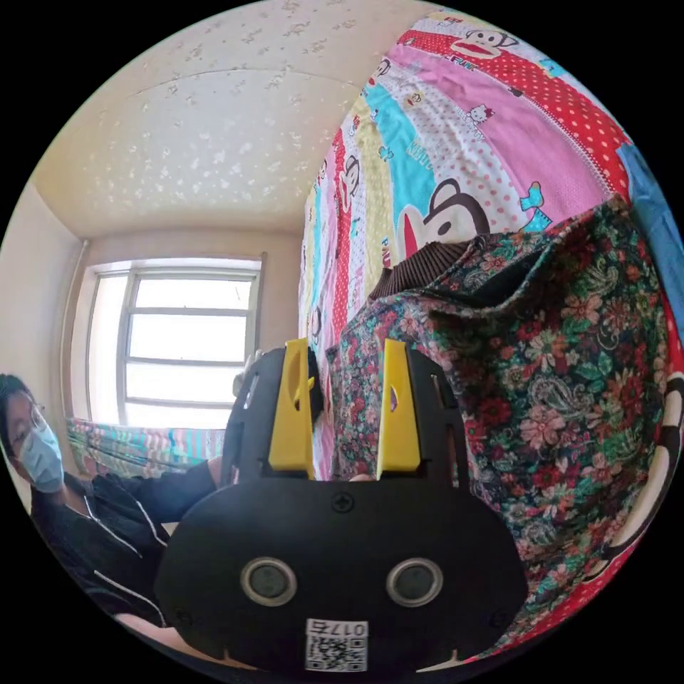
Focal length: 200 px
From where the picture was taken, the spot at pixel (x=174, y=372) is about 1183 mm away.
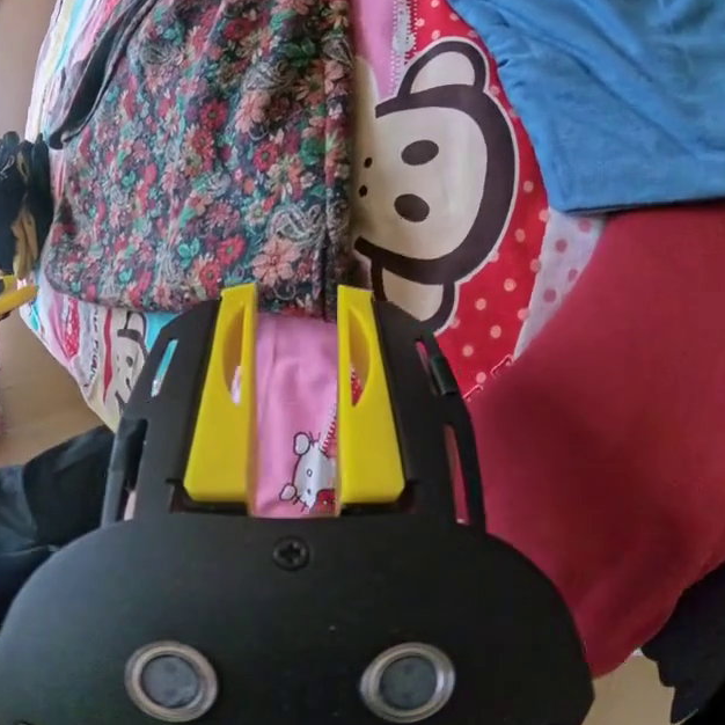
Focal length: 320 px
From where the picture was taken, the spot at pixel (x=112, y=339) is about 336 mm away.
